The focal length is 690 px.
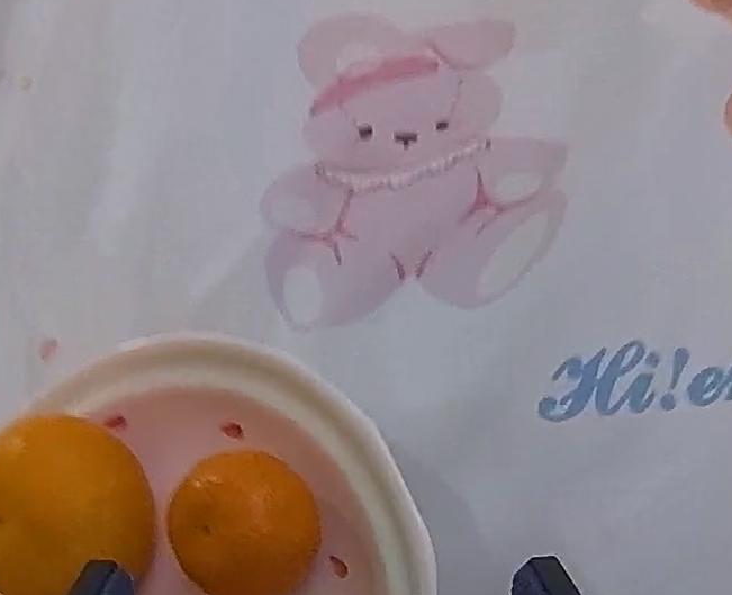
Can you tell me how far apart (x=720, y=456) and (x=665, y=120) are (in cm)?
11.0

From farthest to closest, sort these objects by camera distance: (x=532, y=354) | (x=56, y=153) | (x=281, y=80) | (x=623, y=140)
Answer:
(x=56, y=153)
(x=281, y=80)
(x=623, y=140)
(x=532, y=354)

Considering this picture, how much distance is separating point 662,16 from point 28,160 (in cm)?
29.8

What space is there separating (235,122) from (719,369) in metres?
0.209

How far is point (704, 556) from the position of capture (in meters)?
0.144

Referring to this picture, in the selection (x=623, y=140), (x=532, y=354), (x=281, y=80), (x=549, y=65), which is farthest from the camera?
(x=281, y=80)

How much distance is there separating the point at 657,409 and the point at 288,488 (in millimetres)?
98

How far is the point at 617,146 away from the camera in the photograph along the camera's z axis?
20.9 cm

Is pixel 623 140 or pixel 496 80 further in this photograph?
pixel 496 80

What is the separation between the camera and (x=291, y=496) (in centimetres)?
17.4

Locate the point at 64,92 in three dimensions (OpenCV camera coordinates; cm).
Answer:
(-16.0, -11.5, 33.9)

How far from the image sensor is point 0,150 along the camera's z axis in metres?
0.335

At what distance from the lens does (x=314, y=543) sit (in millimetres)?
174

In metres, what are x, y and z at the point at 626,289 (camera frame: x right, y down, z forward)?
(0.073, -0.004, 0.184)

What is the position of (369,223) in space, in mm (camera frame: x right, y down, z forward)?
(1, -25, 234)

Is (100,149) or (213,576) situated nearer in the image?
(213,576)

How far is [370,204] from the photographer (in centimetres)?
23.8

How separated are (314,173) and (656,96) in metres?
0.125

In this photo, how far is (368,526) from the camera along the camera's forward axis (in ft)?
0.563

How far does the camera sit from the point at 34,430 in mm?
189

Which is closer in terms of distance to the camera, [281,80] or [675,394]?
[675,394]

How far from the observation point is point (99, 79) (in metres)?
0.333

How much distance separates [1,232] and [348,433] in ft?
0.725
